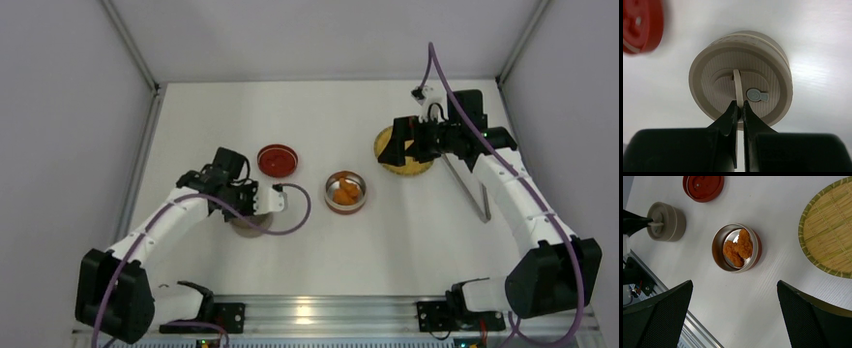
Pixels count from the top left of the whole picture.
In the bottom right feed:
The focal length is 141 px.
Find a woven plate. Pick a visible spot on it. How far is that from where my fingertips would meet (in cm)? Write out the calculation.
Where the fingertips would meet: pixel (733, 282), depth ~ 14.9 cm
Woven plate: pixel (828, 229), depth ~ 26.8 cm
Ahead = object depth - fingertip depth = 26.8 - 14.9 = 11.9 cm
Right of the fingertips ~ 18.1 cm
Down from the fingertips ~ -8.4 cm
Total distance = sqrt(ahead**2 + right**2 + down**2) = sqrt(11.9**2 + 18.1**2 + (-8.4)**2) = 23.2 cm
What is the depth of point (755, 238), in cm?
31.2
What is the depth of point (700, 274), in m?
0.428
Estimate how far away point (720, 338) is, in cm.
40.3
